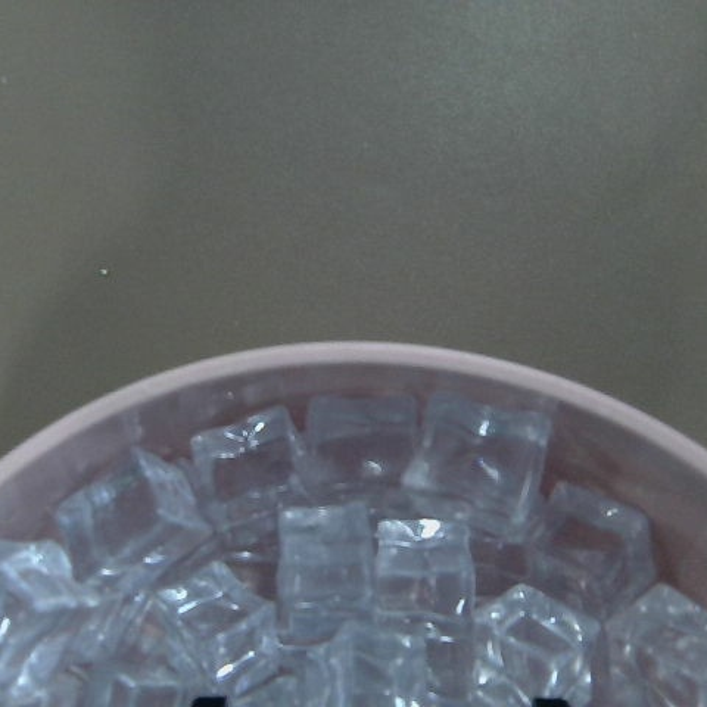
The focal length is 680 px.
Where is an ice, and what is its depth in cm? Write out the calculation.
Location: (326, 544)
Opposite edges: (320, 507), (330, 634)
Apparent size = sqrt((330 - 320)^2 + (634 - 507)^2) = 127 px
Real size ≈ 3.0 cm
Depth = focal length * real size / apparent size = 680 * 3.0 / 127 = 16.1 cm
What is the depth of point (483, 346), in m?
0.205
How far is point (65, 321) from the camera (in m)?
0.212
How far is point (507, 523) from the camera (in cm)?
14.9
